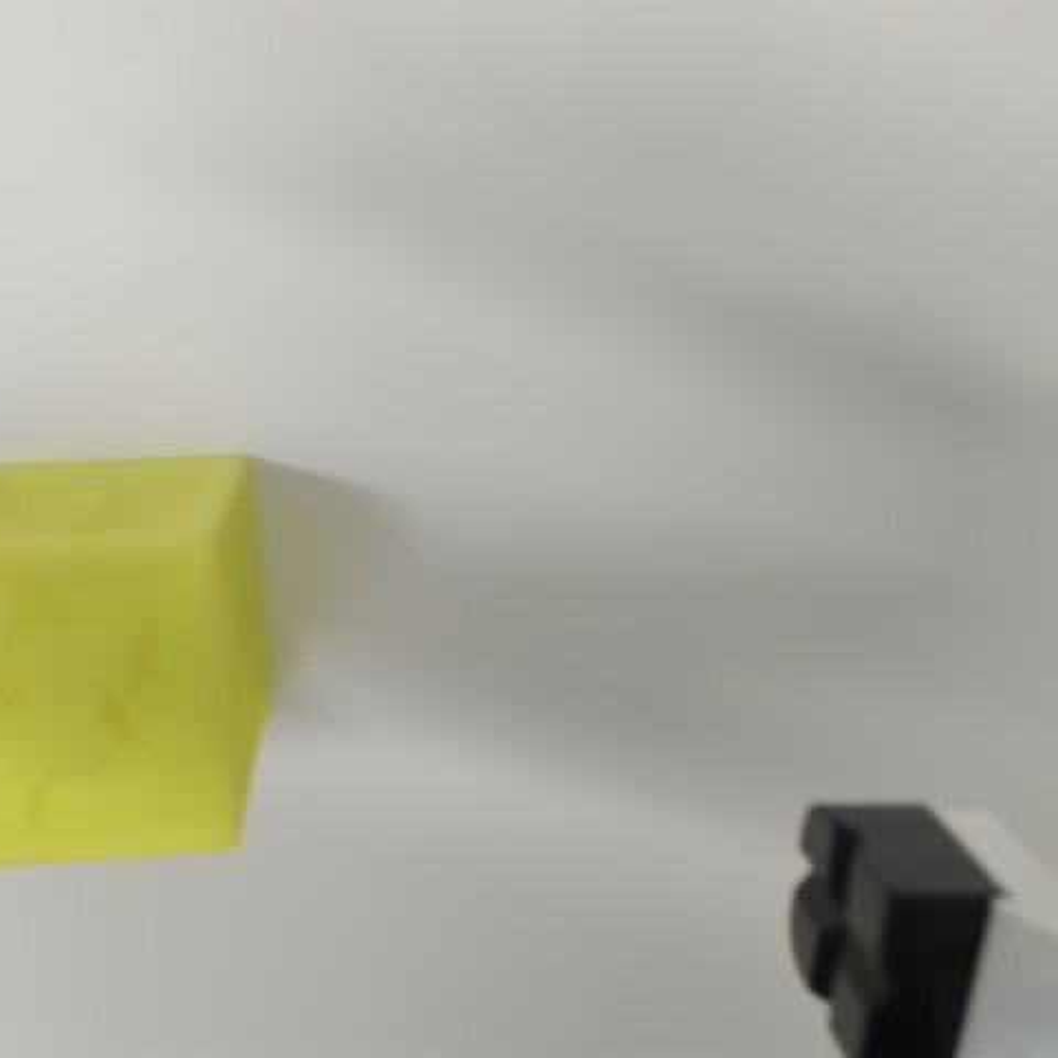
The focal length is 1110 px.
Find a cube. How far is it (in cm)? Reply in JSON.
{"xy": [60, 622], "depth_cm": 17.3}
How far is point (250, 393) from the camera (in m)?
0.213
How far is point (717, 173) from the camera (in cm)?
20.2
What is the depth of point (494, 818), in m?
0.240
